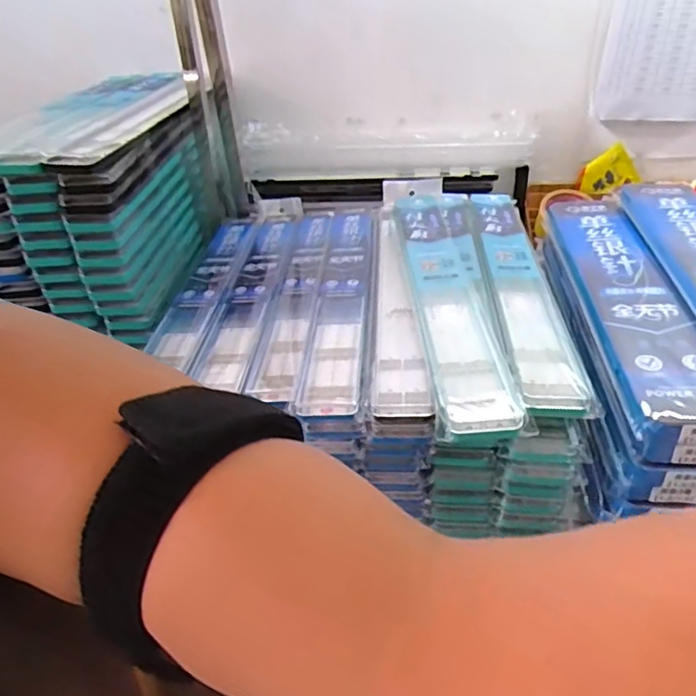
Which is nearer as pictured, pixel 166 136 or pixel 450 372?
pixel 450 372

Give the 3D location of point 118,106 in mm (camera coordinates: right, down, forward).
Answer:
(-311, -326, 771)

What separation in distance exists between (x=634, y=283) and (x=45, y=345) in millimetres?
560

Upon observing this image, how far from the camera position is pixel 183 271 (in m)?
0.843

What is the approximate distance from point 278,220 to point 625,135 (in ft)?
1.938

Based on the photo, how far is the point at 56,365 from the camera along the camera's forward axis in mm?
310

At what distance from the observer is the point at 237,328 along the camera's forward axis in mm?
652

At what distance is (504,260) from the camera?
666mm

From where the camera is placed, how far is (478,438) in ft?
1.421

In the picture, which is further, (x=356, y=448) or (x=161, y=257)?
(x=161, y=257)

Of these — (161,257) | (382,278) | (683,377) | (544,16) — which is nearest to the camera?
(683,377)

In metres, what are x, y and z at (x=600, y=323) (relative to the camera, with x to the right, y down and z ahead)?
(0.245, -0.023, 0.555)

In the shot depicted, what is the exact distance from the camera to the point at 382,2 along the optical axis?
895 millimetres

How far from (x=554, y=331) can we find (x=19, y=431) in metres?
0.464

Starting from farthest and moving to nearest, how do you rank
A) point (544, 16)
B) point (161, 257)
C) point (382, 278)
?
point (544, 16) → point (161, 257) → point (382, 278)

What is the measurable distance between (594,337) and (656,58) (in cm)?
58.8

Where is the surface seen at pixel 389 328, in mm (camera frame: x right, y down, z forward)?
(44, -21, 608)

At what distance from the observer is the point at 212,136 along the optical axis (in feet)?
2.858

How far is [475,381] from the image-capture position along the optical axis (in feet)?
1.602

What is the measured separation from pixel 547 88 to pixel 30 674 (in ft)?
4.412

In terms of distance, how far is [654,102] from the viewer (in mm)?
906

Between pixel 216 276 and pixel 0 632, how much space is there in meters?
0.750

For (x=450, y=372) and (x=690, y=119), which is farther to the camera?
(x=690, y=119)
